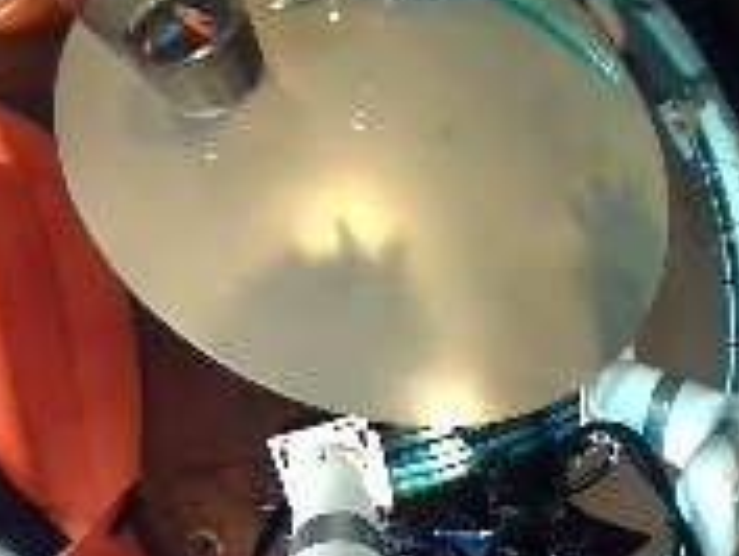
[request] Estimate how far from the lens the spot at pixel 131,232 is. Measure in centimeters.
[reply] 27 centimeters.
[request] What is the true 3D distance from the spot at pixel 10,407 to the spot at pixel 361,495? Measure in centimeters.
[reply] 72 centimeters.
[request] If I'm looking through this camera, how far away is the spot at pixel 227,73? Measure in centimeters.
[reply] 25 centimeters.
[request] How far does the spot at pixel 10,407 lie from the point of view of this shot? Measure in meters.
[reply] 0.31 meters.
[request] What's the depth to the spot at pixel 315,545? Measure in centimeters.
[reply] 20 centimeters.
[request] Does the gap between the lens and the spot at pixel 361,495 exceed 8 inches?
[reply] Yes.
